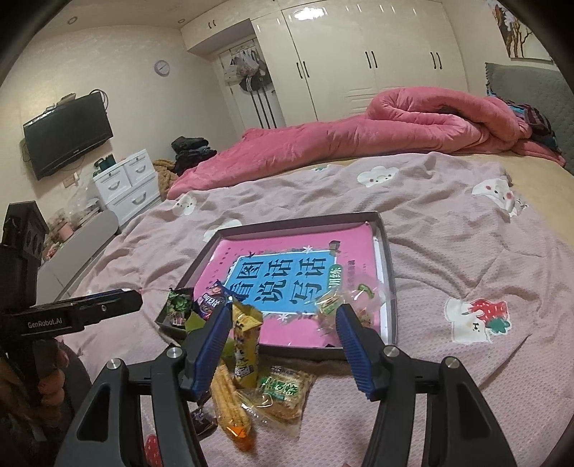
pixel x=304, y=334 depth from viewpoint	23.0 cm.
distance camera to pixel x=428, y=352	16.0 cm.
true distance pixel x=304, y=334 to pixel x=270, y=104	341.3 cm.
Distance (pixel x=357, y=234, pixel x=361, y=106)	245.3 cm.
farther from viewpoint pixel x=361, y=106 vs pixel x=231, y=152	Pixel x=361, y=106.
